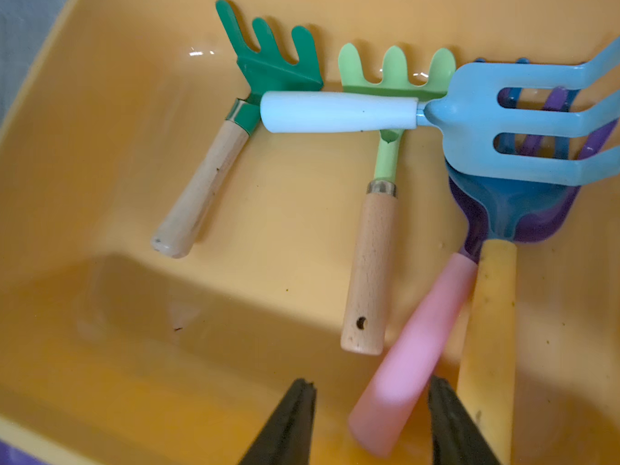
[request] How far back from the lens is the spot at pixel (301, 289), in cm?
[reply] about 19.6cm
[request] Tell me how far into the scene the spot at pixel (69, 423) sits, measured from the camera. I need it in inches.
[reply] about 6.2in
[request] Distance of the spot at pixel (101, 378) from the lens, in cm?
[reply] about 19.2cm
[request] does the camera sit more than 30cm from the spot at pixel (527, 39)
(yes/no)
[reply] no
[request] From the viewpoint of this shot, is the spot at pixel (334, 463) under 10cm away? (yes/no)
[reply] no
